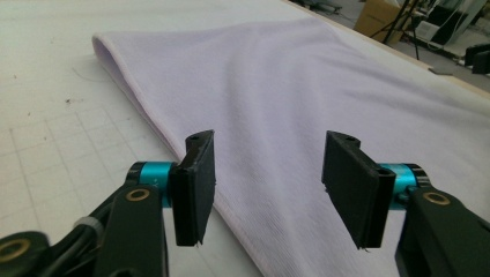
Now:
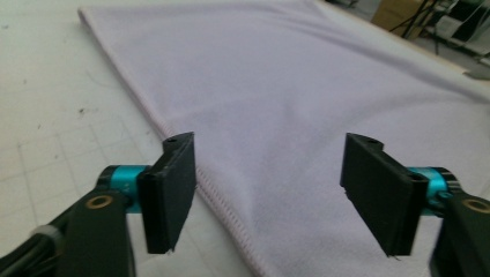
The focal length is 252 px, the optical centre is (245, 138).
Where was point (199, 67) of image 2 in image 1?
[178, 64]
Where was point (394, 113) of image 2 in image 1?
[357, 102]
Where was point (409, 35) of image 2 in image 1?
[390, 39]
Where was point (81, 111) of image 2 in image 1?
[68, 101]
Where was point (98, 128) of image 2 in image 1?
[84, 115]
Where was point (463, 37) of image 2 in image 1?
[442, 40]
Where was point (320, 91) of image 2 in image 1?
[290, 84]
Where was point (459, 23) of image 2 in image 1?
[437, 27]
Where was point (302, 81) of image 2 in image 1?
[273, 75]
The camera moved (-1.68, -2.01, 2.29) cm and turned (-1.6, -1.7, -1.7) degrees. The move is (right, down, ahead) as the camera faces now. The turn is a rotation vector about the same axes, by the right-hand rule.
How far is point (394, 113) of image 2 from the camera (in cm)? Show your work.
In image 1: (357, 102)
Lens distortion: small
With the camera's turn undone = (357, 102) rotated by (1.6, 1.7, 1.7) degrees = (368, 98)
Disparity in x = 368 - 394 = -26 px
Pixels from centre = 368 - 245 = 123 px
Depth = (focal length · move right - pixels from centre · move ahead) / disparity = (252 · (-1.68) - 123 · 2.29) / (-26) = (-423.36 - 281.67) / (-26) = -705.03 / (-26) = 27.1 cm
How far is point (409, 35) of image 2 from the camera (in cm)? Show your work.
In image 1: (390, 39)
Lens distortion: small
With the camera's turn undone = (390, 39) rotated by (1.6, 1.7, 1.7) degrees = (405, 34)
Disparity in x = 405 - 409 = -4 px, too small to triangulate
Depth ≈ 244.4 cm
